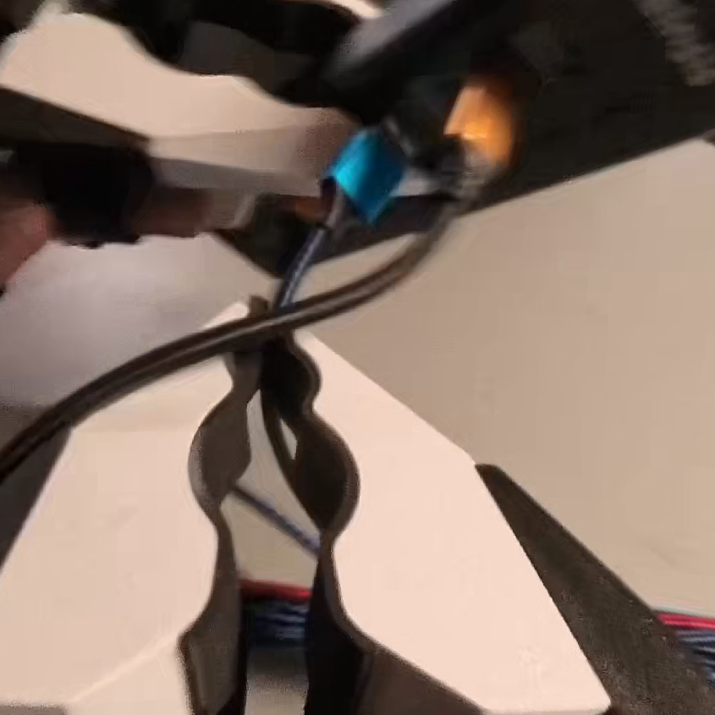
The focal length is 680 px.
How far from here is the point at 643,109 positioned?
134 mm

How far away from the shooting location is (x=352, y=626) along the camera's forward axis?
72 millimetres

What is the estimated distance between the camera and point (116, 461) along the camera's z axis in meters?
0.09

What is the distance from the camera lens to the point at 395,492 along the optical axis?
9.1 cm

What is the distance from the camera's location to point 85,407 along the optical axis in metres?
0.10
